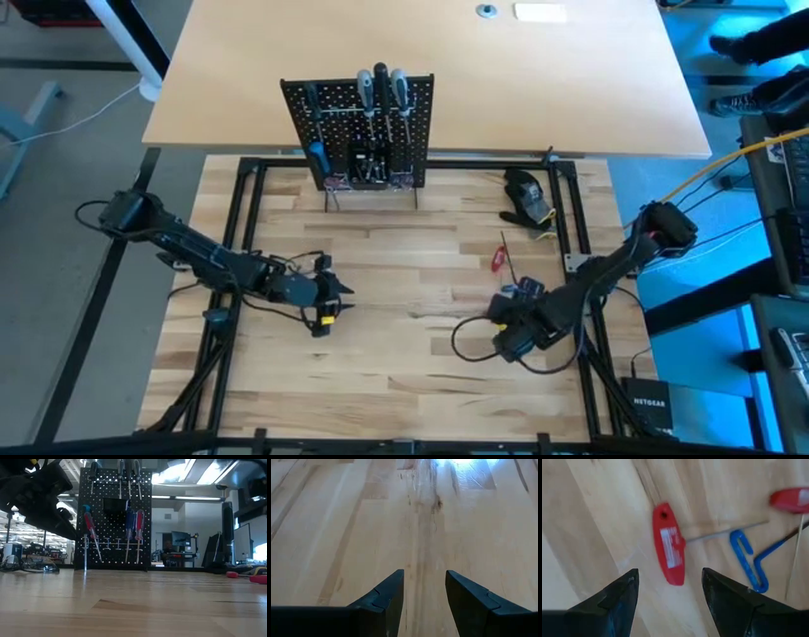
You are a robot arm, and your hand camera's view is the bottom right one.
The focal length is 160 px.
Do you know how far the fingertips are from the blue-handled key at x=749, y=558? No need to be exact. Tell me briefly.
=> 0.11 meters away.
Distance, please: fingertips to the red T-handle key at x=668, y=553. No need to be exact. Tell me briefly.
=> It measures 0.04 meters.
